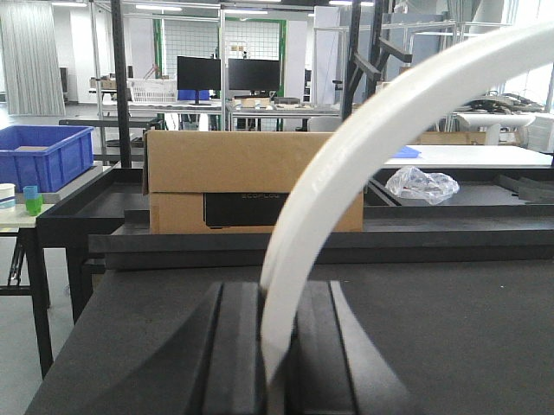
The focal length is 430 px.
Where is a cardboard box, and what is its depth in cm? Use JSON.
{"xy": [216, 181], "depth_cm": 87.0}
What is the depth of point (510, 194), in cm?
171.1
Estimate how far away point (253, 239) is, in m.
0.88
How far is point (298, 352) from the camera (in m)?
0.08
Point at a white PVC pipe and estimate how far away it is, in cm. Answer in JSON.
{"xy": [443, 82], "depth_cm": 8.1}
